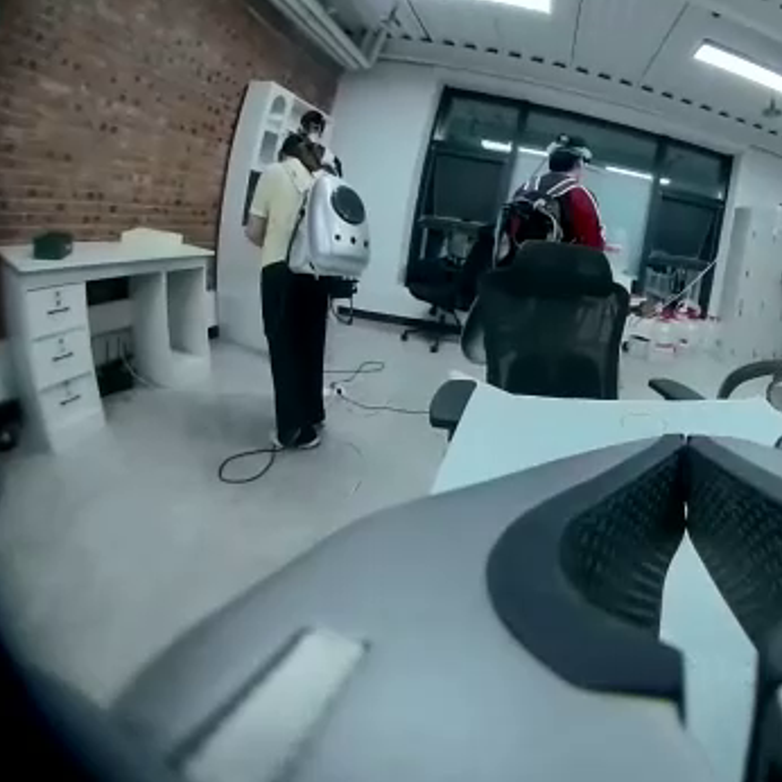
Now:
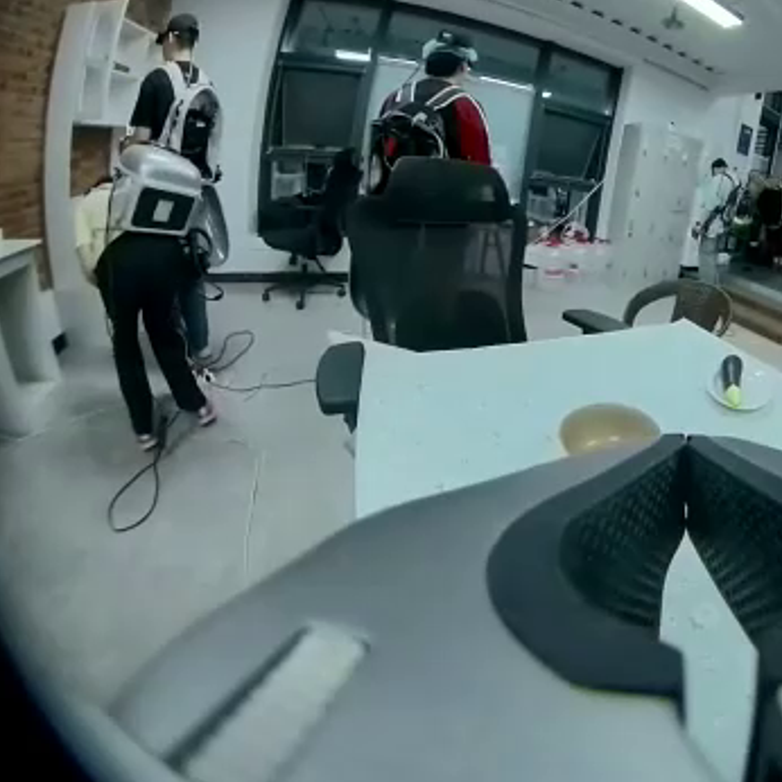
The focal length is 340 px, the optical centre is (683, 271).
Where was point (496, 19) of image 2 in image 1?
[616, 117]
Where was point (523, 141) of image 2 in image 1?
[642, 224]
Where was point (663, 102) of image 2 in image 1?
[771, 185]
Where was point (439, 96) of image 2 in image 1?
[557, 186]
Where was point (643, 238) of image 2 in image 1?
[752, 316]
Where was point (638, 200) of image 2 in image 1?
[748, 279]
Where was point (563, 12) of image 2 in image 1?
[675, 109]
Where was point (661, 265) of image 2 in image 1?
[770, 344]
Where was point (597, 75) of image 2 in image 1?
[710, 163]
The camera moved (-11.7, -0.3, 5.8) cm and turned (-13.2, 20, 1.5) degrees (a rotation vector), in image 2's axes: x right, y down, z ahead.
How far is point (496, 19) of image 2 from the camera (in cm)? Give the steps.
Match in image 1: (616, 117)
Lens distortion: too large to triangulate
Depth: about 260.0 cm
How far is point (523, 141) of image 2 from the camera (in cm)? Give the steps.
Match in image 1: (642, 224)
Lens distortion: too large to triangulate
Depth: about 328.4 cm
